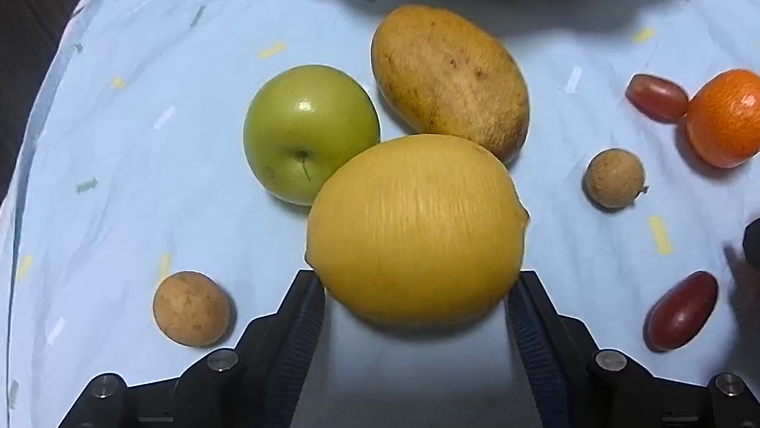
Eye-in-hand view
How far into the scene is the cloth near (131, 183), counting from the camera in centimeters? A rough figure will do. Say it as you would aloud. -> sixteen centimetres
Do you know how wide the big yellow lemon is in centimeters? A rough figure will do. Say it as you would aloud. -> six centimetres
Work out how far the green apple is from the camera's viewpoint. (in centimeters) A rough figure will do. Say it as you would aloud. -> twelve centimetres
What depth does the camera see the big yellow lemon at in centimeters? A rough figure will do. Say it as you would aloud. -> ten centimetres
